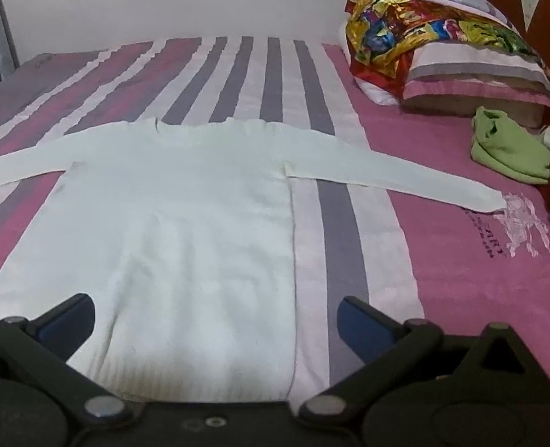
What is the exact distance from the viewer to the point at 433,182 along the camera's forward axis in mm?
598

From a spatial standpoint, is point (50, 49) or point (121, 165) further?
point (50, 49)

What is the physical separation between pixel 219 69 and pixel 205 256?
77.7cm

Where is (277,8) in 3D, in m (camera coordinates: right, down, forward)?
(0.035, -0.851, 1.318)

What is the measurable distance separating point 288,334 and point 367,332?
0.864 feet

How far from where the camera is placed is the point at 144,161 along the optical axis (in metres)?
0.597

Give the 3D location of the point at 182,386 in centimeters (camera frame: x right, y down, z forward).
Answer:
(-7.9, 14.8, 30.7)

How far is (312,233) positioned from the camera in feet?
1.577

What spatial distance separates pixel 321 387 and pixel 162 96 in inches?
31.09

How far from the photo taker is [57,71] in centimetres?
110.6

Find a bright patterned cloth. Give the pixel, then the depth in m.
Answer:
[428, 35], 0.713 m

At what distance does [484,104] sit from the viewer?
807mm

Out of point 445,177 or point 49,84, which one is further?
point 49,84

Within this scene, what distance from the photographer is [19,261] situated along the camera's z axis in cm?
39.6

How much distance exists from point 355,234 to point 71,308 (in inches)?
16.33

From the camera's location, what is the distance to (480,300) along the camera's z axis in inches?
15.89

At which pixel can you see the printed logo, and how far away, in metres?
[518,231], 0.512 metres

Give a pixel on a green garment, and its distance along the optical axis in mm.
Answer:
[508,150], 636 mm

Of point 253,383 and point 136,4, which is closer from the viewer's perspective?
point 253,383

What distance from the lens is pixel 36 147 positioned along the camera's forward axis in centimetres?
64.1
